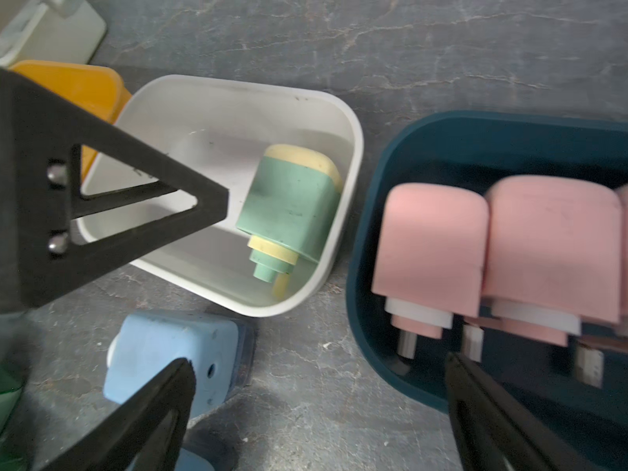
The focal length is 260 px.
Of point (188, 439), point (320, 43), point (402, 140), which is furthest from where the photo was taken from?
point (320, 43)

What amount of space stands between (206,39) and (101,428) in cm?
42.9

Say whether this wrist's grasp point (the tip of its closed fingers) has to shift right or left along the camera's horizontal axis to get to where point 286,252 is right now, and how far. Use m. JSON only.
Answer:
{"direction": "left", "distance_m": 0.019}

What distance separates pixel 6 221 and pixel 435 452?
248 mm

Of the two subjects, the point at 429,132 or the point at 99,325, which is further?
the point at 99,325

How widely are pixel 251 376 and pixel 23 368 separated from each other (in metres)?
0.275

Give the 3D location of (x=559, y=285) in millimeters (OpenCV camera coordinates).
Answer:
(114, 21, 122)

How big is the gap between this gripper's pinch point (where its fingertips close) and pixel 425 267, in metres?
0.079

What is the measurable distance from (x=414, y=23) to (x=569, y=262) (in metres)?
0.274

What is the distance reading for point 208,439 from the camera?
0.225 metres

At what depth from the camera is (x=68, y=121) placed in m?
0.084

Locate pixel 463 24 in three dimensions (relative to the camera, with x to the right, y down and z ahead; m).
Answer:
(0.153, -0.202, 0.262)

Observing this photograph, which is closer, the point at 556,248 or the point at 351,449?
the point at 556,248

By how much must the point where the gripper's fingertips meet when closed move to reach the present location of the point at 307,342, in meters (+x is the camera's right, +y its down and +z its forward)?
(-0.007, 0.036, 0.127)

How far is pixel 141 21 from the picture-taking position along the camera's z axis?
41.4 centimetres

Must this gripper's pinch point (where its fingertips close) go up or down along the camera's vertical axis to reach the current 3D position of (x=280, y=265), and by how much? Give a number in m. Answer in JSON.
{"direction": "up", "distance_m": 0.030}

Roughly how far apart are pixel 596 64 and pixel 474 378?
296 millimetres

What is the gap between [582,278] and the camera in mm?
120

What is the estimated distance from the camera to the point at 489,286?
5.24 inches

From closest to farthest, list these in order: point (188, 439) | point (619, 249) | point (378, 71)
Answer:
point (619, 249)
point (188, 439)
point (378, 71)

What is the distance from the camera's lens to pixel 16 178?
0.252 feet

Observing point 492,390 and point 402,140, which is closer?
point 492,390

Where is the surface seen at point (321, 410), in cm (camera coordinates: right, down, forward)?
(0.6, 12.7, 20.9)

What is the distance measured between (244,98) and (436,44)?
0.662 ft

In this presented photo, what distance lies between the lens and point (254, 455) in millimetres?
213

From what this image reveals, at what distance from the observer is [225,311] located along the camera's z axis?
0.250 metres

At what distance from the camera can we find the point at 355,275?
162 mm
